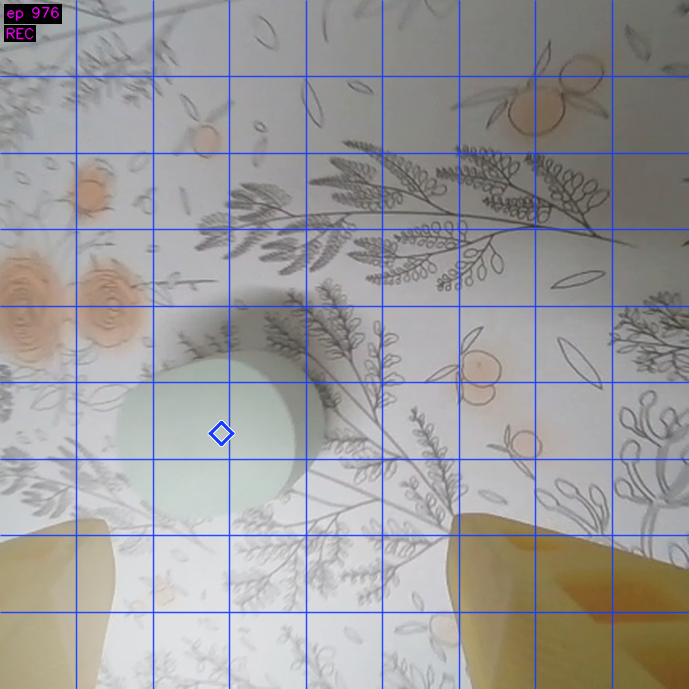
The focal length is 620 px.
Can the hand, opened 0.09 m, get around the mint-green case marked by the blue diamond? yes
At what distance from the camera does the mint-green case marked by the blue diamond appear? 0.157 m
